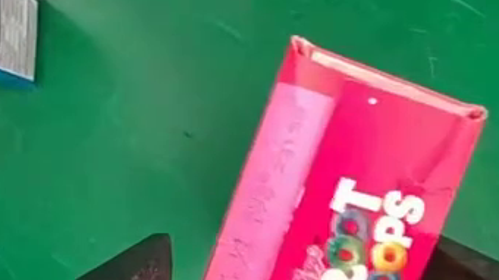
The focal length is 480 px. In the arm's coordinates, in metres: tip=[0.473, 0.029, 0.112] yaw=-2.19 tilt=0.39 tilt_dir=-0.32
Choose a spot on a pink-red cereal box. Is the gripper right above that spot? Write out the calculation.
Pink-red cereal box: pixel (366, 141)
Spot straight below the gripper: (306, 258)
Offset right in the image ≈ 0.012 m
Offset up in the image ≈ 0.026 m
Image right, in the arm's axes = (cos(yaw), sin(yaw)) = (cos(-2.19), sin(-2.19)) = (-0.580, -0.814)
Image up, in the arm's axes = (-sin(yaw), cos(yaw)) = (0.814, -0.580)
Move = offset right · image right + offset up · image up = 0.012 · (-0.580, -0.814) + 0.026 · (0.814, -0.580) = (0.014, -0.025) m
Goal = tip + move = (0.473, 0.029) + (0.014, -0.025) = (0.487, 0.004) m
Distance to move = √(0.014² + (-0.025)²) = 0.029 m
Lined up (within 0.02 m)? 0.029 ≥ 0.02, so no
